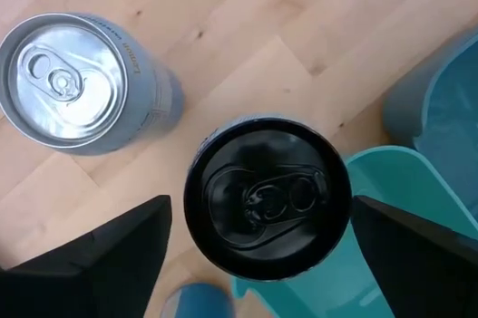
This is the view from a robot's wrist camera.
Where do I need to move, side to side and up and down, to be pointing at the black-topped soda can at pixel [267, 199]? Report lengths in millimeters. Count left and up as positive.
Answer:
[+1, +9]
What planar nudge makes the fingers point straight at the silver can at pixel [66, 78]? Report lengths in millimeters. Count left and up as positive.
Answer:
[+82, +45]
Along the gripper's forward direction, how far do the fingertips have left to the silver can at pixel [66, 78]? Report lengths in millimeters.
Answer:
28
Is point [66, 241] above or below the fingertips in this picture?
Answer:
below
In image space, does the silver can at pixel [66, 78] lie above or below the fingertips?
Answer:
above
